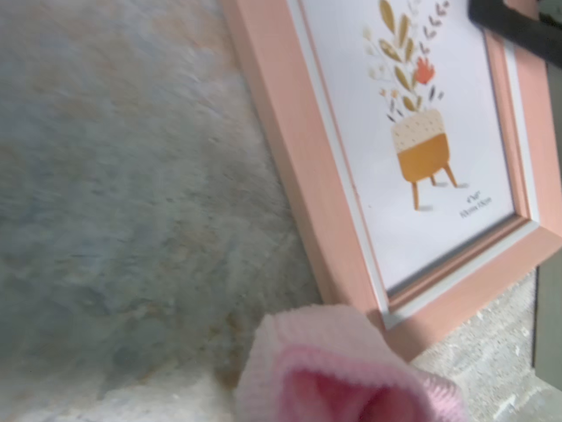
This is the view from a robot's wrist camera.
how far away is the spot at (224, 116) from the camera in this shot 0.12 metres
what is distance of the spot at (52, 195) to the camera 0.11 metres
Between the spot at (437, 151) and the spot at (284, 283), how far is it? 0.09 metres
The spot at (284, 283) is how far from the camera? 0.13 metres
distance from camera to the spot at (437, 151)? 0.13 metres
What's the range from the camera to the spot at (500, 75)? 0.13 metres
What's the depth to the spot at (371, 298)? 0.13 metres
